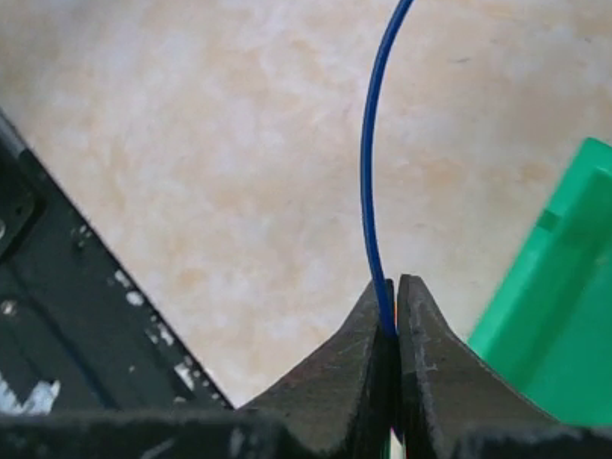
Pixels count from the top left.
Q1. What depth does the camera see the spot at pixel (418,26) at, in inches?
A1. 13.8 in or so.

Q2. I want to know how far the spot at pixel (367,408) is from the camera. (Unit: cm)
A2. Looks like 7.7 cm.

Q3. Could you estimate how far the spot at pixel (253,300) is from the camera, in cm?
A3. 39.0 cm or so.

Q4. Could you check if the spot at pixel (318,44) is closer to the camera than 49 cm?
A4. Yes

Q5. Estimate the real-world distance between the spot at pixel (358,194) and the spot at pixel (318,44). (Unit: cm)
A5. 9.3 cm

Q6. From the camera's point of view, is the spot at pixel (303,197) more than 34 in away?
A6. No

